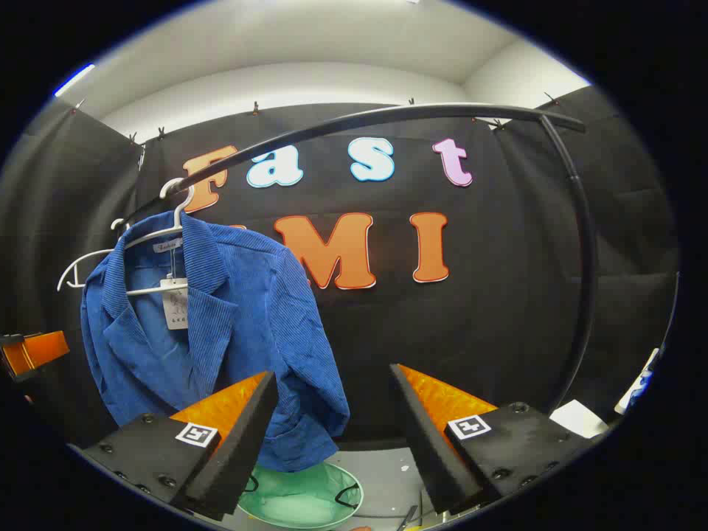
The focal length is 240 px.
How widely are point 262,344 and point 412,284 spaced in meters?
0.737

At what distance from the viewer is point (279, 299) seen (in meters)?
0.354

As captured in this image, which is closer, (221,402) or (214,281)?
(221,402)

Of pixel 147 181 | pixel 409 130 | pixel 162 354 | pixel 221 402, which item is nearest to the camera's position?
pixel 221 402

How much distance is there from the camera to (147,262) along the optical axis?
0.292m

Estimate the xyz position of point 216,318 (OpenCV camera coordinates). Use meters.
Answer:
(-0.204, 0.091, 0.303)

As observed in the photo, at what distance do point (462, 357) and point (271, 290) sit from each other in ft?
3.434

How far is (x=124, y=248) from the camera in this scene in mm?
242

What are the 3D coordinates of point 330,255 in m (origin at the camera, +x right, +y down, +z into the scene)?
(-0.090, -0.044, 0.918)

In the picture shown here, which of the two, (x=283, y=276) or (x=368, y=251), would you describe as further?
(x=368, y=251)

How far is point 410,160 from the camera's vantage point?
0.977 m

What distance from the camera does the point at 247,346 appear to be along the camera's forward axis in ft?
1.108

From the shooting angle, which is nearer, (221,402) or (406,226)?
(221,402)

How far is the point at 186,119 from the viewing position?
0.783 m

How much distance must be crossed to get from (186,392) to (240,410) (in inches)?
15.08

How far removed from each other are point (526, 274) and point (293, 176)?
1307mm

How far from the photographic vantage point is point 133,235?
25.8 centimetres

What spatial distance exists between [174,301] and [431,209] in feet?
3.246

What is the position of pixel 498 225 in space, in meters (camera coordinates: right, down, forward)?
(0.739, -0.231, 1.025)

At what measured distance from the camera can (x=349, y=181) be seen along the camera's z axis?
94.5 centimetres

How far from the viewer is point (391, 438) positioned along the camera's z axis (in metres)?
1.028

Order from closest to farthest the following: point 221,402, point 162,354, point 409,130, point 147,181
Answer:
point 221,402 → point 162,354 → point 147,181 → point 409,130

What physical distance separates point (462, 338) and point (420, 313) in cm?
28.4
